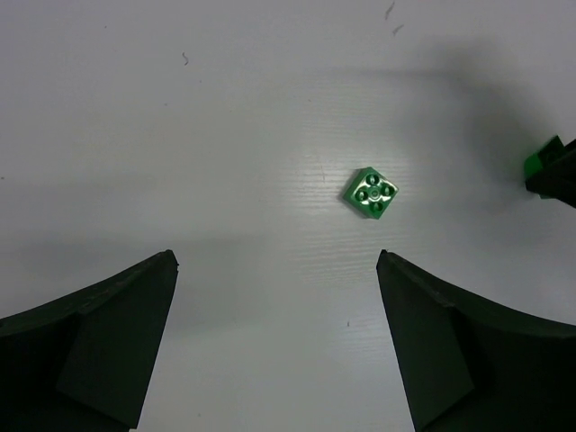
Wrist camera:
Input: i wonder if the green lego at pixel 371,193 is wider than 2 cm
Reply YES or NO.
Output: YES
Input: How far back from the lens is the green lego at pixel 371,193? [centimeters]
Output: 29.0 cm
